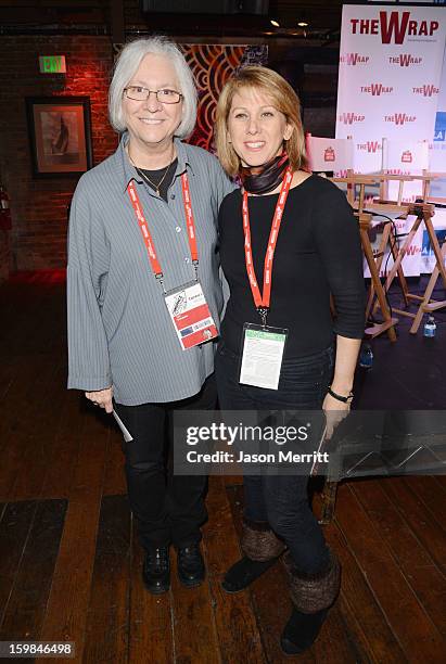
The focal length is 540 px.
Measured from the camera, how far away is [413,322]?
13.6 ft

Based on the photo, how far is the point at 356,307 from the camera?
1345mm

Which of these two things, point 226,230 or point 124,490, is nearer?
point 226,230

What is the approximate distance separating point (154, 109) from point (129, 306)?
530mm

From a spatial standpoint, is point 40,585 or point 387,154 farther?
point 387,154

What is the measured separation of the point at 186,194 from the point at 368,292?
3.63 m

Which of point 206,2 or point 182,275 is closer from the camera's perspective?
point 182,275

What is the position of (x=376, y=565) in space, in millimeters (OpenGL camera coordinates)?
(554, -847, -1942)

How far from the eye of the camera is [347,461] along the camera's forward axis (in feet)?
7.59

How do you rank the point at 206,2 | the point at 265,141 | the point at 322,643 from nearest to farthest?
the point at 265,141, the point at 322,643, the point at 206,2

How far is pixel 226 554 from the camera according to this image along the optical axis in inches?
78.9

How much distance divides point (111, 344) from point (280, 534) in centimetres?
74

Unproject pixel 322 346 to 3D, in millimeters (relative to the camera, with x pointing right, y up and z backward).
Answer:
(266, -39, -1427)

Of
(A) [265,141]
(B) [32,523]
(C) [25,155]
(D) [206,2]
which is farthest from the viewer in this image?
(C) [25,155]

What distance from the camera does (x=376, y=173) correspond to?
4.73 m

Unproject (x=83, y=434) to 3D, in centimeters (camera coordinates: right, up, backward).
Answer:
(-76, -56, -292)

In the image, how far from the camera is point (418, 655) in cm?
159

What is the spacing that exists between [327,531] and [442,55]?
13.9ft

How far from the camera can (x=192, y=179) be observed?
1.55 m

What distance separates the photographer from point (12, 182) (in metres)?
6.77

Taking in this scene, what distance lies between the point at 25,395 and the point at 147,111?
2.45 meters

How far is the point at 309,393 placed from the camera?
1.44 metres

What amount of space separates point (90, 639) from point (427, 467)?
160cm
